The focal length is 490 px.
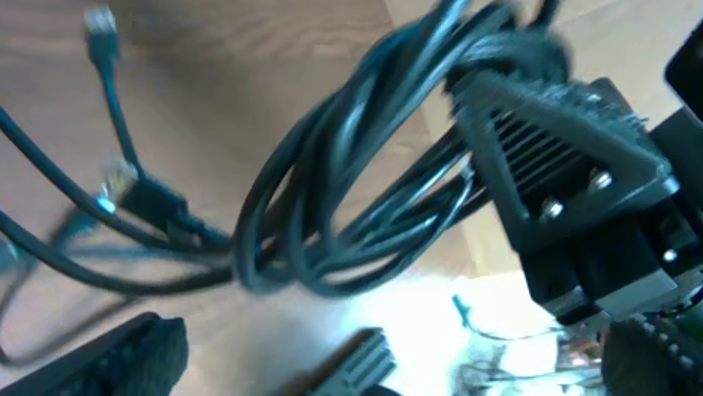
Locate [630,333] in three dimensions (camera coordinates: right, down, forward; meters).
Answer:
(0.050, 0.024, 0.084)

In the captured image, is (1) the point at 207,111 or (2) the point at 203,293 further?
(1) the point at 207,111

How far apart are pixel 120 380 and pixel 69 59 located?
17.71 inches

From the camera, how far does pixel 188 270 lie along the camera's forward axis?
494mm

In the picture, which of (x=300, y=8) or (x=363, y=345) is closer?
(x=363, y=345)

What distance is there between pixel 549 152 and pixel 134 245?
1.286 feet

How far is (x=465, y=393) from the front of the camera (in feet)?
8.565

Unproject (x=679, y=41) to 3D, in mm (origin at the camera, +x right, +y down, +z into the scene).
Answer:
(516, -246, 702)

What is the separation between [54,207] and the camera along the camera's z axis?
0.414 m

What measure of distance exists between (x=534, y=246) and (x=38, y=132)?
402 mm

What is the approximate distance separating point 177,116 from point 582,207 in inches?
17.43

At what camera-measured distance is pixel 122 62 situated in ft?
1.587

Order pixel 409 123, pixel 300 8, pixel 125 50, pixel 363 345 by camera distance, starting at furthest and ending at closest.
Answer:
pixel 409 123, pixel 300 8, pixel 363 345, pixel 125 50

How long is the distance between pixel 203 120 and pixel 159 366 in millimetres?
481

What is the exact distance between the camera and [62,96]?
1.429 feet

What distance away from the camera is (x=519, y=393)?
2.777 metres

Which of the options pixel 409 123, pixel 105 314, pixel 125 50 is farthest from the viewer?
pixel 409 123

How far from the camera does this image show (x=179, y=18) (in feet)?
1.791

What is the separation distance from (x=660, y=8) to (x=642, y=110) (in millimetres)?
162

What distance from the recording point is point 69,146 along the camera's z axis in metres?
0.431

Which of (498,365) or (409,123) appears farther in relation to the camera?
(498,365)

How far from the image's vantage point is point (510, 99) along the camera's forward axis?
0.161 metres

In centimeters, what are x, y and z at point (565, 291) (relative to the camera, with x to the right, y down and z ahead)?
(8.0, 3.5, 17.7)
